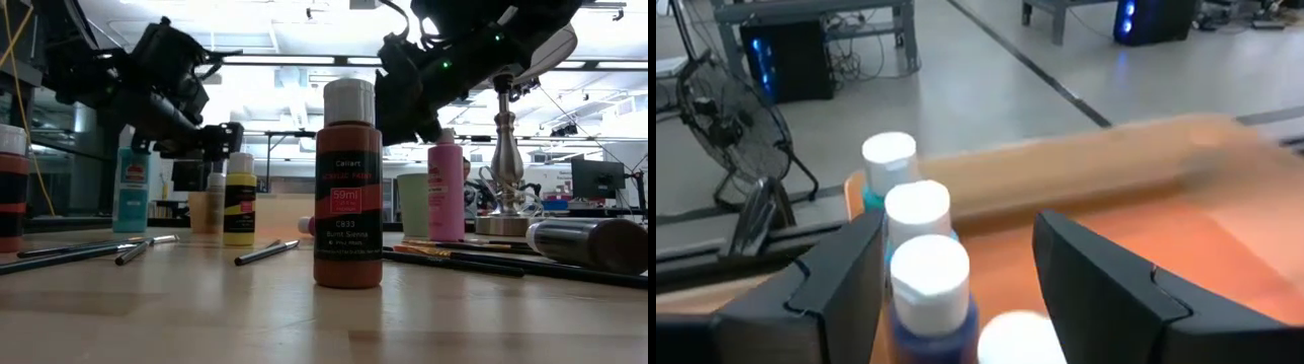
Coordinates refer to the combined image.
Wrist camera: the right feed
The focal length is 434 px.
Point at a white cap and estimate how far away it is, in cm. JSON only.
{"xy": [930, 275], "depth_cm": 14.2}
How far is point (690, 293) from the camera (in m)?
0.275
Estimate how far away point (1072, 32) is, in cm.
343.7
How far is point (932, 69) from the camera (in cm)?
301.2
